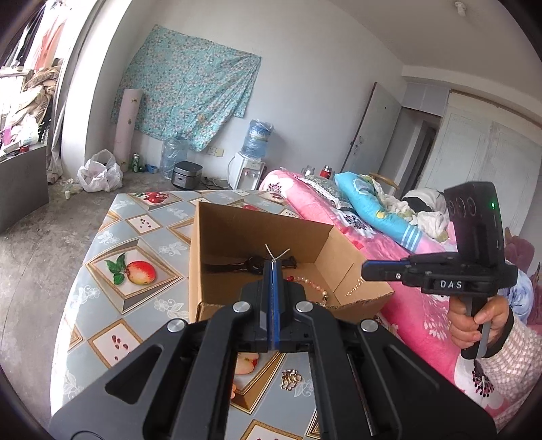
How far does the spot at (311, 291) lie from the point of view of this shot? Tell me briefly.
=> The spot at (311, 291) sits 15 inches from the camera.
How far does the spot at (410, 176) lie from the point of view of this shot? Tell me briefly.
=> The spot at (410, 176) sits 121 inches from the camera.
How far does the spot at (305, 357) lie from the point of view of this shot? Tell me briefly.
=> The spot at (305, 357) sits 10 inches from the camera.
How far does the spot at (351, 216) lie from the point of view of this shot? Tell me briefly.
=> The spot at (351, 216) sits 33 inches from the camera.
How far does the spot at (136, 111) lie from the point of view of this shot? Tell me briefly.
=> The spot at (136, 111) sits 54 inches from the camera.
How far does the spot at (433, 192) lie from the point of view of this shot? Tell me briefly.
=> The spot at (433, 192) sits 51 inches from the camera.
